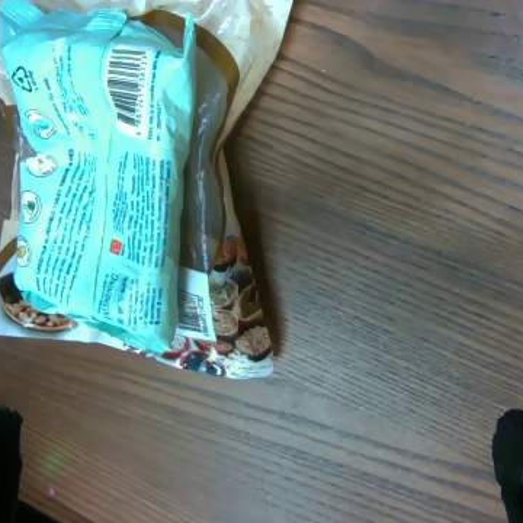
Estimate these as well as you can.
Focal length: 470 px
**If only the left half of the picture were blacked out, would the barcode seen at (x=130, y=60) be mostly blacked out too? Format: JSON**
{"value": "yes"}

**Reading the photo right to left like a line of Arabic text, do you come to the barcode before or after the photo's centre? Format: JSON**
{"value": "after"}

